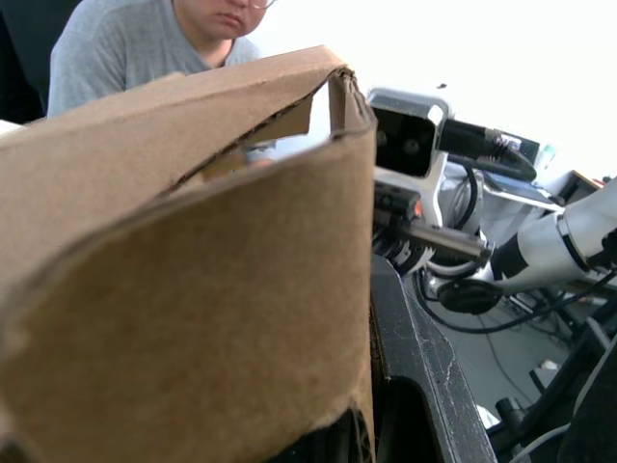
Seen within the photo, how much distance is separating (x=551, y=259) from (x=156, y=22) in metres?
0.779

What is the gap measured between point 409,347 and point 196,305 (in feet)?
0.119

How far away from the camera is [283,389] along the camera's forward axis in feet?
0.192

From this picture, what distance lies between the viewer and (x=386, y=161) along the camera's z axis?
0.212m

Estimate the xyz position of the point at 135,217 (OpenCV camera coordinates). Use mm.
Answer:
(-23, -2, 50)

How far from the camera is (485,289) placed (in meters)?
0.406

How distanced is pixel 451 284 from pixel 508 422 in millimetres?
306

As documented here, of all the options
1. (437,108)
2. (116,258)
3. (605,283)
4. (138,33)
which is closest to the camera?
(116,258)

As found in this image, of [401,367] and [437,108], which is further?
[437,108]

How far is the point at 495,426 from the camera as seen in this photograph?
0.578 m

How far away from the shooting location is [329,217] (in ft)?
0.188

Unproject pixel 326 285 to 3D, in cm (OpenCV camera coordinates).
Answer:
(0.3, 0.9, 5.9)

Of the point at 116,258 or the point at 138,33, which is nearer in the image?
the point at 116,258

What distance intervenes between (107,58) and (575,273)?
818 millimetres

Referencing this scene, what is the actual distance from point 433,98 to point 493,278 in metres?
0.290

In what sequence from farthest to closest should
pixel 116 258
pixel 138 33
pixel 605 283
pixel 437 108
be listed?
pixel 138 33 → pixel 605 283 → pixel 437 108 → pixel 116 258

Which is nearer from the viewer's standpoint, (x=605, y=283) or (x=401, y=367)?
(x=401, y=367)

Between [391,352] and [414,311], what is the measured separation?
1.0 centimetres

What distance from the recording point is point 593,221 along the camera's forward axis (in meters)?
0.341

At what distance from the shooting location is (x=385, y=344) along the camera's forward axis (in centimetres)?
6.5

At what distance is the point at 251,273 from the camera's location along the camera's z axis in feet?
0.181

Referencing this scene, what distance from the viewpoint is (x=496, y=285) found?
1.332ft

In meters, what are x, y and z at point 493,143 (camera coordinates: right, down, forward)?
(0.089, -0.042, 0.182)
